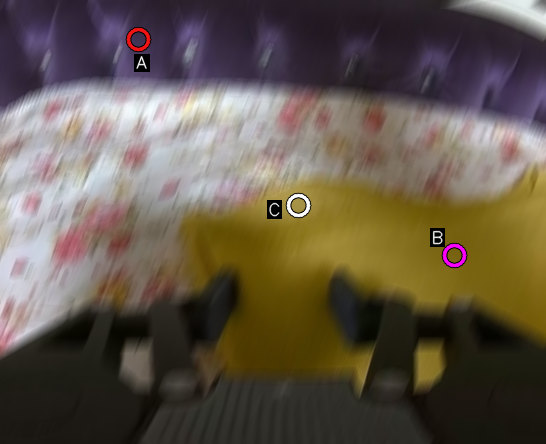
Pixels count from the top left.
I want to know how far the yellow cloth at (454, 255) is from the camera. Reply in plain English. From the lens, the yellow cloth at (454, 255) is about 17.6 cm away.
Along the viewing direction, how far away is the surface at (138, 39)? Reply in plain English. The distance from the camera to the surface at (138, 39) is 35.6 cm.
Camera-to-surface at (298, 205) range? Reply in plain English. The depth of the surface at (298, 205) is 21.7 cm.
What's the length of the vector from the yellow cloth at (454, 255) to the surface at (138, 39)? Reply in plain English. The estimated distance from the surface at (138, 39) to the yellow cloth at (454, 255) is 38.8 cm.
